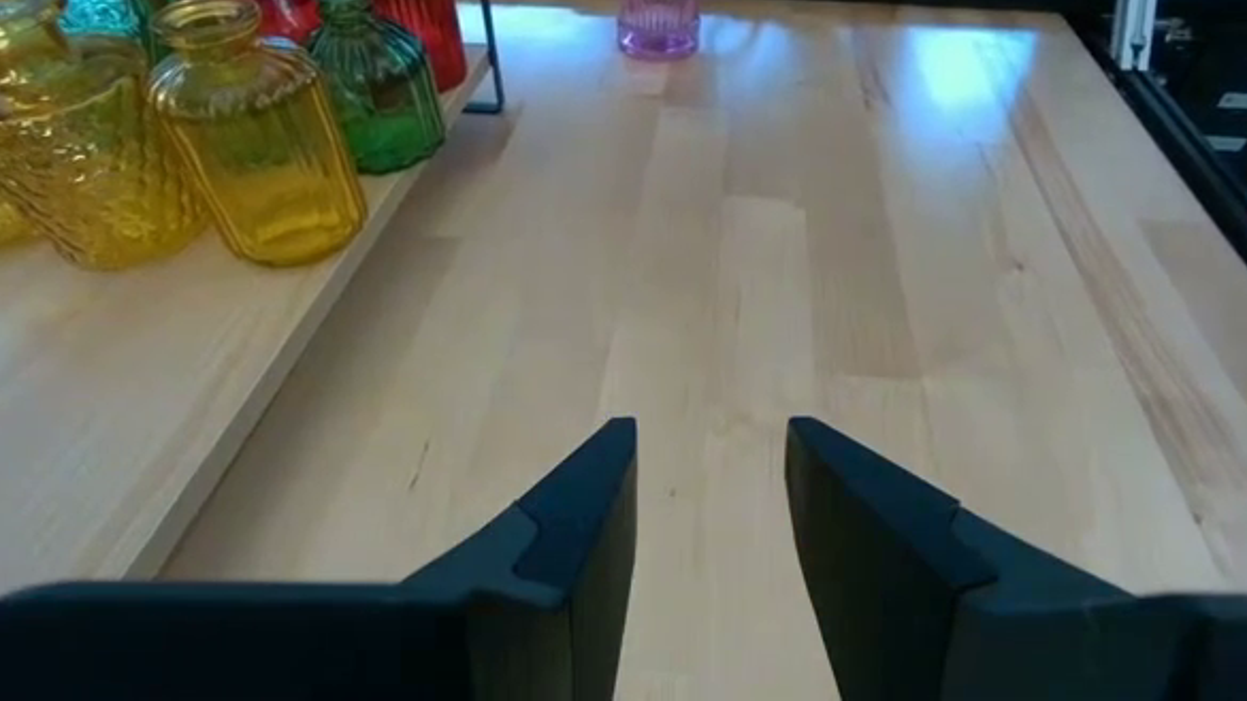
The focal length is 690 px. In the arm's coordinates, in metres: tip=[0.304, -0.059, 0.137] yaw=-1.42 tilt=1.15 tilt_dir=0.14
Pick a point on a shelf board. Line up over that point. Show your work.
Shelf board: pixel (86, 380)
Going straight down, the gripper lands: below the picture
Offset right in the picture ≈ -0.213 m
Offset up in the picture ≈ 0.100 m
Picture right, in the arm's axes = (cos(yaw), sin(yaw)) = (cos(-1.42), sin(-1.42)) = (0.150, -0.989)
Picture up, in the arm's axes = (-sin(yaw), cos(yaw)) = (0.989, 0.150)
Move = offset right × picture right + offset up × picture up = -0.213 × (0.150, -0.989) + 0.100 × (0.989, 0.150) = (0.067, 0.226) m
Goal = tip + move = (0.304, -0.059) + (0.067, 0.226) = (0.371, 0.167) m
Length of the move = √(0.067² + 0.226²) = 0.236 m
Lined up before moving (within 0.02 m)? 0.236 ≥ 0.02, so no
